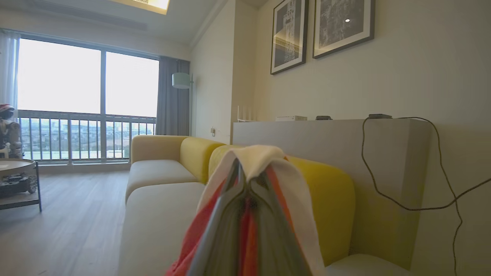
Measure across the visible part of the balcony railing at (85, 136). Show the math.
Actual size ≈ 72.3 cm
Edge pixels: (84, 161), (87, 113)
Size in pixels = √((87 − 84)² + (161 − 113)²) = 48 px
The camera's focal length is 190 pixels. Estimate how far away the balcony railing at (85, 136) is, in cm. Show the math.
Distance = focal length × actual size ÷ size in pixels = 190 × 72.3 ÷ 48 = 286.2 cm
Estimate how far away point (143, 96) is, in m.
3.21
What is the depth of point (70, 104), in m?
2.69
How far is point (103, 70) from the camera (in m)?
2.89
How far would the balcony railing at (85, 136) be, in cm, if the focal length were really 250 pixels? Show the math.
Distance = focal length × actual size ÷ size in pixels = 250 × 72.3 ÷ 48 = 376.6 cm
